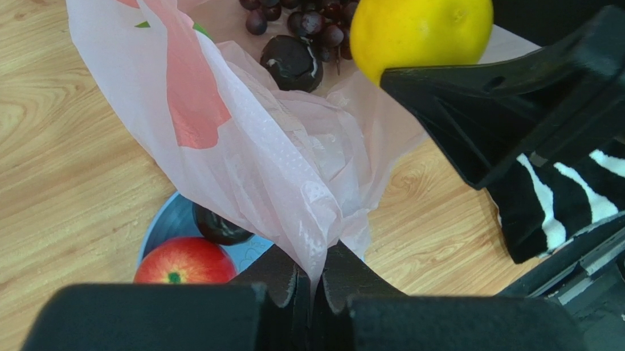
Input: In terms of depth, which comes first from the camera: pixel (537, 203) or pixel (532, 302)?
Output: Pixel (532, 302).
Input: Let me know the depth of pixel (292, 227).
Output: 10.0 centimeters.
Input: What's the distance to pixel (449, 289) from the camera position?
Output: 40.5 centimeters.
Input: What's the distance from my viewpoint to pixel (386, 76)?
Output: 20.1 centimeters.
Input: What's the depth to pixel (503, 108)?
Output: 14.8 centimeters.
Input: Estimate depth: pixel (155, 182).
Output: 33.4 centimeters.
Input: Find the real distance, not the image one, between pixel (532, 302) and pixel (537, 203).
Output: 42.9 centimeters.
